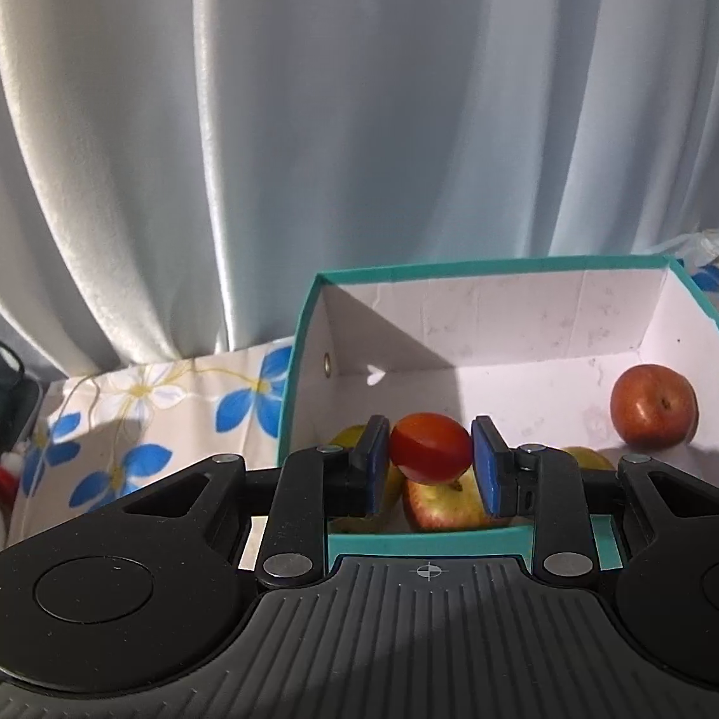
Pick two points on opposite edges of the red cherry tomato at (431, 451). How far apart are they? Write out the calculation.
Actual span: about 2.1 cm
Endpoints: (431, 412), (431, 483)
Span in the image = 483 - 412 = 71 px
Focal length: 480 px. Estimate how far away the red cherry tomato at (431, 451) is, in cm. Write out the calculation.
Distance = focal length * actual span / span in the image = 480 * 2.1 / 71 = 14.2 cm
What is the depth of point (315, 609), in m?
0.052
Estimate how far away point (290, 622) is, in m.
0.049
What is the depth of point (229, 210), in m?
0.335
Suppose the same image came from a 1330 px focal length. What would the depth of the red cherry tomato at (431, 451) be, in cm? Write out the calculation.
Distance = focal length * actual span / span in the image = 1330 * 2.1 / 71 = 39.3 cm
